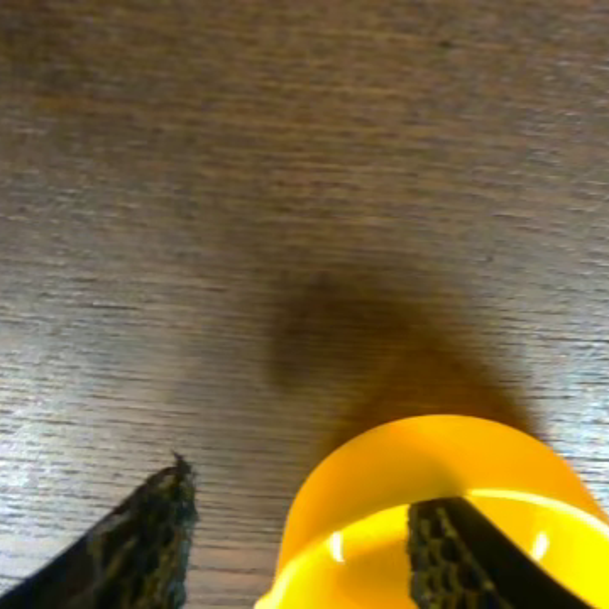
**Is the arm lined up on the yellow scoop, give or take 0.05 m? Return a boolean.**
True

